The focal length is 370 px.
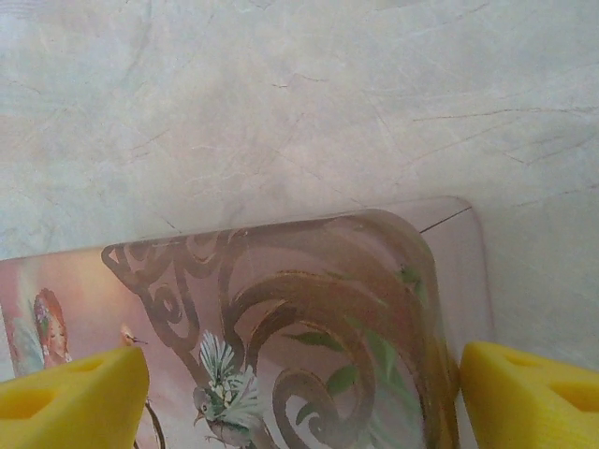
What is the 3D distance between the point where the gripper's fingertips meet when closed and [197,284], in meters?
0.036

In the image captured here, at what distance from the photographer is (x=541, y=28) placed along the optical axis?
0.385ft

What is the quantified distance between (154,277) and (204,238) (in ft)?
0.087

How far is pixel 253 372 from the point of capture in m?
0.094

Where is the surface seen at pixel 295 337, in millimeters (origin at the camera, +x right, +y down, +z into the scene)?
(0, 25, 84)

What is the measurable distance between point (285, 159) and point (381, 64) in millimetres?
62

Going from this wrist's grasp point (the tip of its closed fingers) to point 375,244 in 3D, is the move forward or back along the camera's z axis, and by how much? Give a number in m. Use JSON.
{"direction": "back", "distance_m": 0.019}

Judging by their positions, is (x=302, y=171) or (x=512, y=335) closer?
(x=512, y=335)

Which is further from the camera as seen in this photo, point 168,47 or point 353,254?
point 168,47

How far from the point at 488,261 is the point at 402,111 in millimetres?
67

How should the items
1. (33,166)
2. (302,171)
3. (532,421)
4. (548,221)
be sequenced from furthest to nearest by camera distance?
1. (33,166)
2. (302,171)
3. (548,221)
4. (532,421)

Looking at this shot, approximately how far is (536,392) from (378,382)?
0.092 feet

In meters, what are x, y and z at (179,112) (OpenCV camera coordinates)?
(-0.071, -0.069, 0.225)

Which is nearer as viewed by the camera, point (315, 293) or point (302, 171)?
point (315, 293)

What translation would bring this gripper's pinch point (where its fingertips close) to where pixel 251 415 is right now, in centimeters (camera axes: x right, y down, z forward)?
(-1.3, 1.5, 0.4)

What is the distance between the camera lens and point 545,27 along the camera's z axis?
117 mm

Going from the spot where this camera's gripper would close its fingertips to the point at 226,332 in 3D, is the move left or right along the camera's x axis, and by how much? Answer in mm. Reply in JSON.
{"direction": "left", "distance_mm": 20}

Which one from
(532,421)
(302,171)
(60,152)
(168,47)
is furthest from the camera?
(60,152)

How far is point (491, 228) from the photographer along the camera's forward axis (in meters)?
0.135

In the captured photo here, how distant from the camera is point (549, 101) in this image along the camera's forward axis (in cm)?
11.9

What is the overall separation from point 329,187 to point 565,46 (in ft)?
0.319

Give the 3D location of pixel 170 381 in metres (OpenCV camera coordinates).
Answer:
(-0.040, 0.050, 0.118)

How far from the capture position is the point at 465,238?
0.119 meters

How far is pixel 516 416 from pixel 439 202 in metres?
0.080

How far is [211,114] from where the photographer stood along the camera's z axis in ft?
0.686

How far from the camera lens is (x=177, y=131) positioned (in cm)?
22.8

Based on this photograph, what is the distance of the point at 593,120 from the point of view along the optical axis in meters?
0.113
